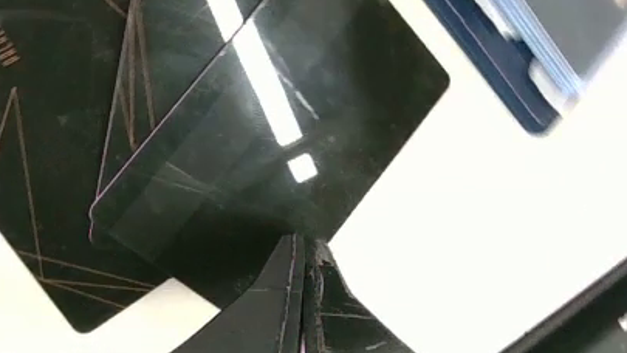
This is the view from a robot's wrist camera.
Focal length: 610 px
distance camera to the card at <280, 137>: 14.5 cm
